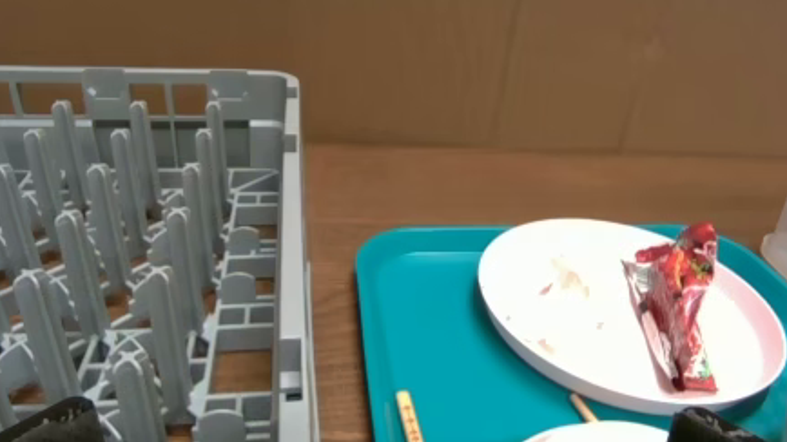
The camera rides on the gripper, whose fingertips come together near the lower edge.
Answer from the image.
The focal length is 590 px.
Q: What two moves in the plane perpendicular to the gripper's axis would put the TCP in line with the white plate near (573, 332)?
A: 11.5 centimeters to the right, 14.8 centimeters down
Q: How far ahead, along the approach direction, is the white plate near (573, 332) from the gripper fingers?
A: 22.6 centimeters
